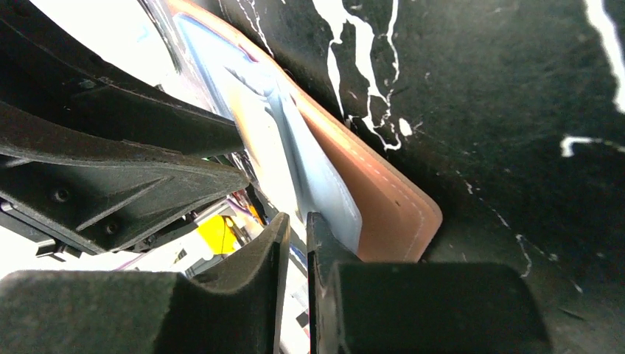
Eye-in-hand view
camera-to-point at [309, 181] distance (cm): 12.8
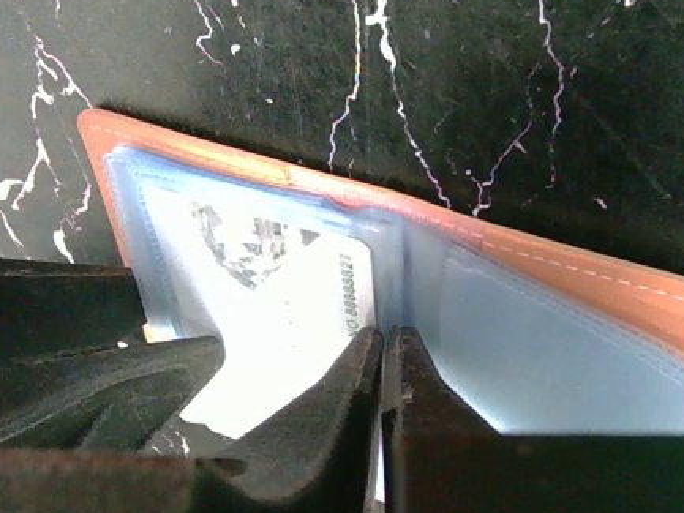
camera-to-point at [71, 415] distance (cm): 13.7
